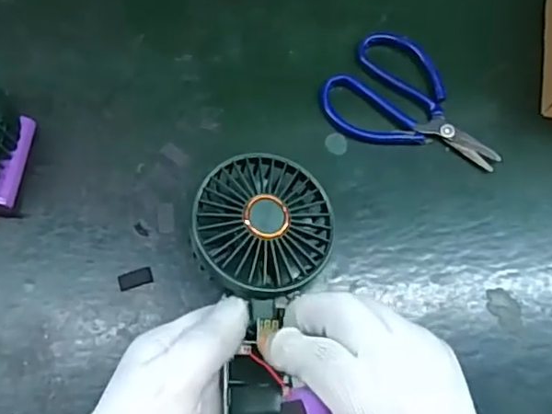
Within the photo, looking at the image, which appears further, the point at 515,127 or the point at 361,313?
the point at 515,127

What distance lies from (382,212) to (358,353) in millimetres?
130

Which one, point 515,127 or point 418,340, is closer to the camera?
point 418,340

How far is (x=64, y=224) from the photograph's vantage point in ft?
1.277

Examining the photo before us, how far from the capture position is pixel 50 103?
415mm

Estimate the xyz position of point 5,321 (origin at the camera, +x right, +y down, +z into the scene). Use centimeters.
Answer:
(-17.4, 7.3, 36.7)

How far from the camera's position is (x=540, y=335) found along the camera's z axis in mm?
385

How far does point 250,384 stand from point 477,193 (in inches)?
7.90

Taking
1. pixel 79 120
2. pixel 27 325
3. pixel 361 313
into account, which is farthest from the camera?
pixel 79 120

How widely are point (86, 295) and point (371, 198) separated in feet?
0.660

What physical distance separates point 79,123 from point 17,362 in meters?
0.167

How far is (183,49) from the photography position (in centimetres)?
43.3

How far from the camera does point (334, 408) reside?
0.286m

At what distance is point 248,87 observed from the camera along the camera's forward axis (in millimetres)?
426

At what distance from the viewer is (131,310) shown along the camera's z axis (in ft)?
1.237

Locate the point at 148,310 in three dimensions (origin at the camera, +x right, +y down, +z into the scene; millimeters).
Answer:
(-83, 66, 378)

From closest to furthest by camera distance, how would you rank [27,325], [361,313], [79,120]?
1. [361,313]
2. [27,325]
3. [79,120]

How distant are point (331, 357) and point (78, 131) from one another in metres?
0.244

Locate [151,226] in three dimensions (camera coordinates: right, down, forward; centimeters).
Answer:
(-8.6, 1.3, 39.3)

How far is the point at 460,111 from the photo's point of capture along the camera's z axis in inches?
16.93

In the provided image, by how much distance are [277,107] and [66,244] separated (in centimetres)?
17.8

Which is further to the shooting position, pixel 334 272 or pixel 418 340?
pixel 334 272

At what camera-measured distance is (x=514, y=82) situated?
0.439 m
